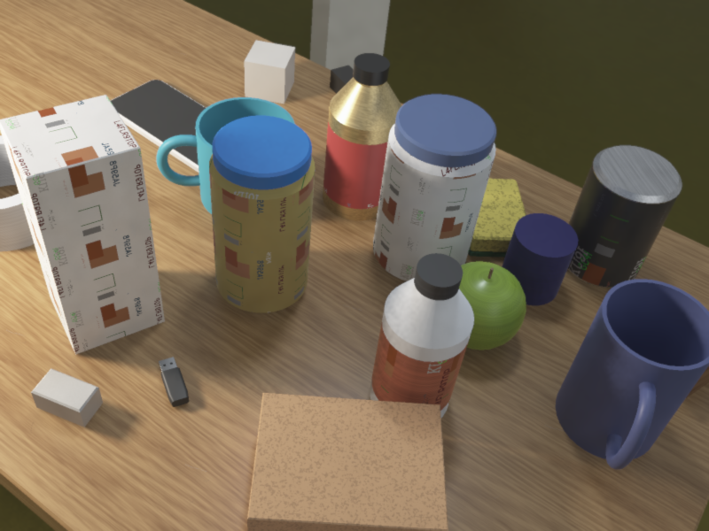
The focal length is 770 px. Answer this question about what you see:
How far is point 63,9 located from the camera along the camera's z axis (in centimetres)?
94.8

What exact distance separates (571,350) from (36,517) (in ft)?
3.479

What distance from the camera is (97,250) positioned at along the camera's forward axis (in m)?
0.540

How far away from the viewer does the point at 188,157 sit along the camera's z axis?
0.762m

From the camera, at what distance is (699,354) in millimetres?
537

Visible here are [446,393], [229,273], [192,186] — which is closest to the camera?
[446,393]

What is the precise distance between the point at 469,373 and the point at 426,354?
0.391 feet

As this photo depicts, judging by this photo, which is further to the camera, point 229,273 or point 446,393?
point 229,273

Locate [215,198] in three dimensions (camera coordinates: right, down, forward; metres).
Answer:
(-0.102, -0.049, 0.569)

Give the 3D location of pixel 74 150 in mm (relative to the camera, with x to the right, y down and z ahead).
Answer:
(-178, -73, 492)

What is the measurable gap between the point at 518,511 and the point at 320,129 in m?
0.453

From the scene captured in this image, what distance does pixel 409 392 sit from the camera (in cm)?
54.6

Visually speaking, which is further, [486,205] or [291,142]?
[486,205]

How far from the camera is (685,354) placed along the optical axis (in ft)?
1.827

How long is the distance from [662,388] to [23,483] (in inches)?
17.00

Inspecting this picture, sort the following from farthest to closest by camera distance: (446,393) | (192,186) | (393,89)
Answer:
(393,89) → (192,186) → (446,393)

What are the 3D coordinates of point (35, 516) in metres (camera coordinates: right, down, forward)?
(-0.548, 0.432, 1.329)

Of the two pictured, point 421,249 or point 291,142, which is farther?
point 421,249

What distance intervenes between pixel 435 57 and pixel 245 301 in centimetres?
200.7

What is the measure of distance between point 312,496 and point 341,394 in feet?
0.385

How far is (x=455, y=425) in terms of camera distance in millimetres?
585

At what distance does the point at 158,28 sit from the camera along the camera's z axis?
36.86 inches

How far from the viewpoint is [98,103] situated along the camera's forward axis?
52.8cm
